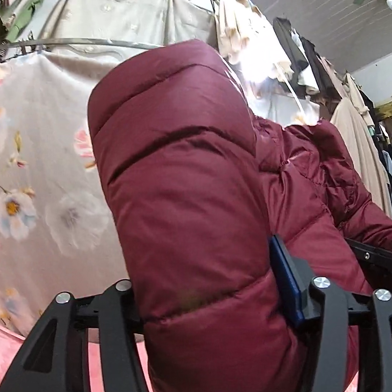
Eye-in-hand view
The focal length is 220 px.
The range from the camera to the maroon quilted puffer jacket seen at (187, 201) is 7.5 cm.
The estimated depth of the surface at (62, 127) from the camera is 58.9 cm.
Comparing the surface at (194, 0) with the surface at (38, 158), the object at greater depth is the surface at (194, 0).
